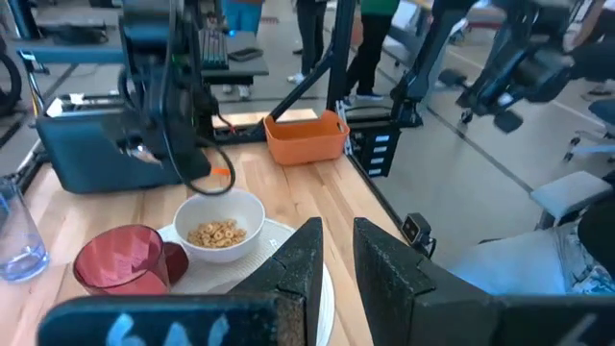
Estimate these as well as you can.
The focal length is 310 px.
the spot at 153,139 range from camera:
0.362 m
depth of the small red fruit at pixel 175,259:
0.482 m
nearer the camera, the spot at 571,142 or the spot at 276,232:
the spot at 276,232
the spot at 448,120 distance from lens:
3.116 m
camera-to-spot at 16,93 distance:
2.482 m
farther of the spot at 242,71 and the spot at 553,249:
the spot at 242,71
